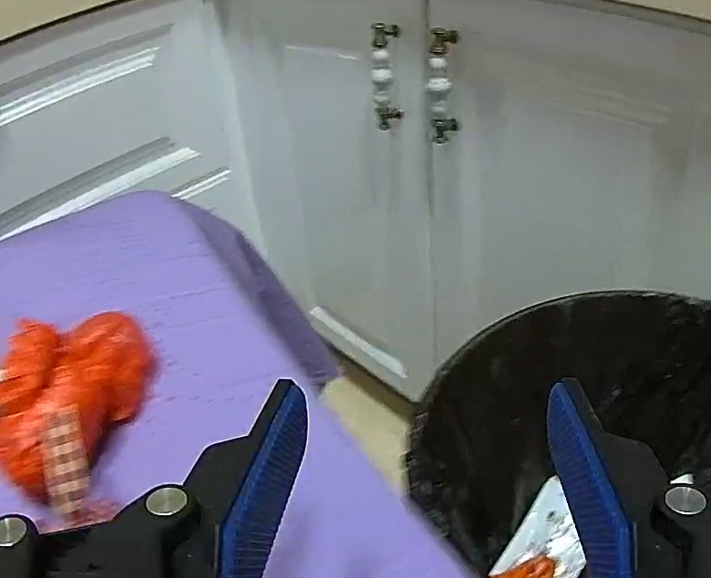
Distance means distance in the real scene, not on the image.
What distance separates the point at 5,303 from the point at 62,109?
47.1 cm

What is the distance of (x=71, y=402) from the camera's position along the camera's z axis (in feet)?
0.64

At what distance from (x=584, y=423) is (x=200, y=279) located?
0.25 meters

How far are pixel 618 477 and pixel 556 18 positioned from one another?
42.7 centimetres

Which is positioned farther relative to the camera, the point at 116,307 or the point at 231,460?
the point at 116,307

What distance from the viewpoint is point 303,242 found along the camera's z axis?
0.91 meters

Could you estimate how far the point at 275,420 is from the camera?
0.11m

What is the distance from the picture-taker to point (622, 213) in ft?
1.49

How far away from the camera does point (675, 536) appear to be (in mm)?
66

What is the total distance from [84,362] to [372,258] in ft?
1.93

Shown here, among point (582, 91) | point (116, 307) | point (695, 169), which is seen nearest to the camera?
point (116, 307)

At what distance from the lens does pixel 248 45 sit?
75.1 cm

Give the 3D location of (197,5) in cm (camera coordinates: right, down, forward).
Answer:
(-24.3, -40.5, 72.8)

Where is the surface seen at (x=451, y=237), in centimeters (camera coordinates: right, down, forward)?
(11.0, -5.9, 63.8)

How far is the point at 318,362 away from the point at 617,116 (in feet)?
1.32

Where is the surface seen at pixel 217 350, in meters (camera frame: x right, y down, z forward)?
(-0.066, 0.029, 0.260)

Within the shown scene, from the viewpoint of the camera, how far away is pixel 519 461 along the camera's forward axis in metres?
0.39

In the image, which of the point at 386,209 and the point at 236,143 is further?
the point at 236,143

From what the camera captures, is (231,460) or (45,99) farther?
(45,99)

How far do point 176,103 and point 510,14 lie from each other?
540 mm

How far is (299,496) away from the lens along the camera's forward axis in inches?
7.67

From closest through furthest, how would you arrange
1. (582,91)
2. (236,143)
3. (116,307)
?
(116,307) < (582,91) < (236,143)

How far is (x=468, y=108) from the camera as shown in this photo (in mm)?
526
